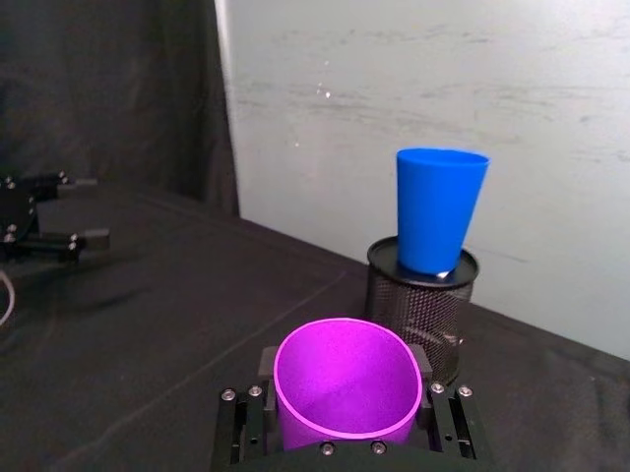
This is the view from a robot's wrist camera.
Q1. Quick one: the blue cup seen at (440, 181) or the purple cup seen at (346, 376), which is farther out from the camera?
A1. blue cup

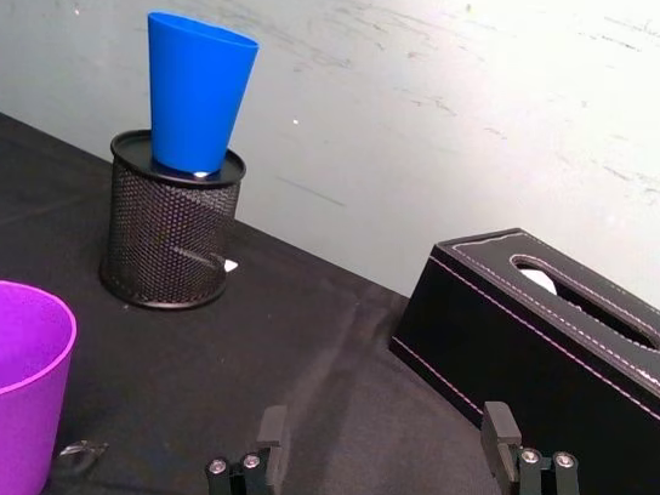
Q2. Quick one: the blue cup seen at (202, 62) or the purple cup seen at (18, 326), which is farther out from the camera?
A2. blue cup

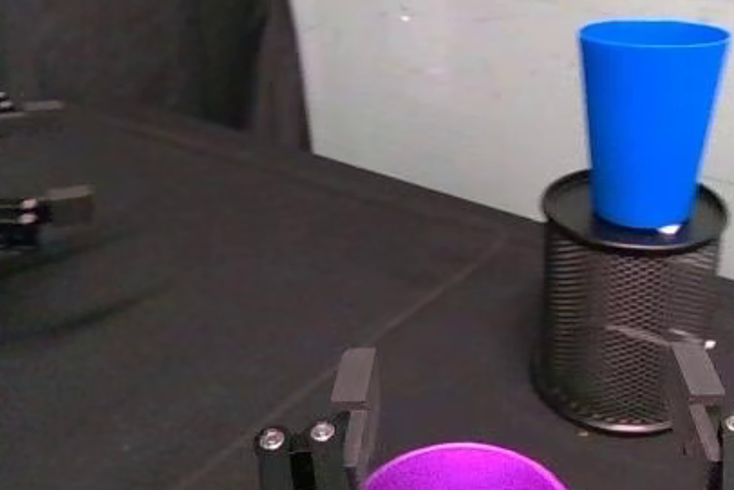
Q3. Quick one: the blue cup seen at (649, 67) or the purple cup seen at (445, 483), which is farther out from the camera?
A3. blue cup

